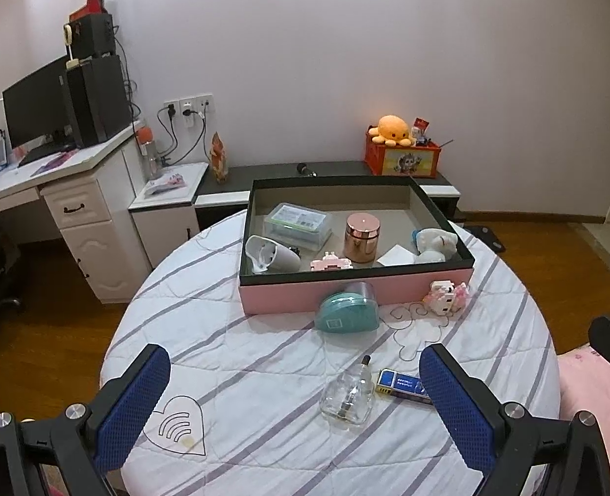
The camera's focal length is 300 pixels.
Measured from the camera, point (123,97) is 1.07 metres away.
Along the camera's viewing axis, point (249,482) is 0.19 metres out.
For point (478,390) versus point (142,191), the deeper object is point (142,191).
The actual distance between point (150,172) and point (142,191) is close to 0.13 metres.
